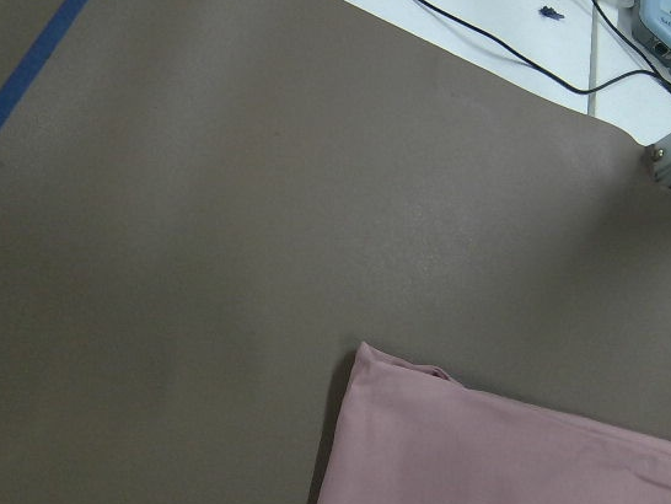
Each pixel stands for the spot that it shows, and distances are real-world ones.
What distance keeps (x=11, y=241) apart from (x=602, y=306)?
1.022 ft

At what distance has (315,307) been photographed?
275mm

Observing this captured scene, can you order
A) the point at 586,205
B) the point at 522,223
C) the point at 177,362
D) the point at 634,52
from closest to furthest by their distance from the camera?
1. the point at 177,362
2. the point at 522,223
3. the point at 586,205
4. the point at 634,52

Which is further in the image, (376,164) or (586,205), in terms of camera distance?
(586,205)

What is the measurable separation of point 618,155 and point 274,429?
0.983ft

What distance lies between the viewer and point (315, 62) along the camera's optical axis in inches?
13.13

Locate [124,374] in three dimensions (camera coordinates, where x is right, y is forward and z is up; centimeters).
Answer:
(-8.7, 23.4, -5.0)

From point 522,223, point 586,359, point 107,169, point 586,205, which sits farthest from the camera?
point 586,205

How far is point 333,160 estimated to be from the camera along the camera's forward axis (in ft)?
1.023

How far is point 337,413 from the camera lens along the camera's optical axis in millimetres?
260

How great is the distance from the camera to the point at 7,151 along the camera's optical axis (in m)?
0.251

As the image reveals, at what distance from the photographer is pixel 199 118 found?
29.2 cm

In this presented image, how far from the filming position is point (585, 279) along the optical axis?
341mm

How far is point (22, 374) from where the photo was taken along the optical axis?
0.724ft

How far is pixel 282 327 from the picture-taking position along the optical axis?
265 mm

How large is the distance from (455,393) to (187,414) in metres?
0.126

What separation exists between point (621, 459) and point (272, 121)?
256 millimetres

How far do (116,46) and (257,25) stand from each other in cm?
8.2

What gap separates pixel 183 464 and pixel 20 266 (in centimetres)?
10.6

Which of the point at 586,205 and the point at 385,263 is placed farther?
the point at 586,205

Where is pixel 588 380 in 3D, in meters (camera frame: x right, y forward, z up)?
(0.137, 0.313, -0.070)

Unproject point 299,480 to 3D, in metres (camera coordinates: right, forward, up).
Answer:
(-0.015, 0.242, -0.096)

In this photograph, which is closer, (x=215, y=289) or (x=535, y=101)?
(x=215, y=289)
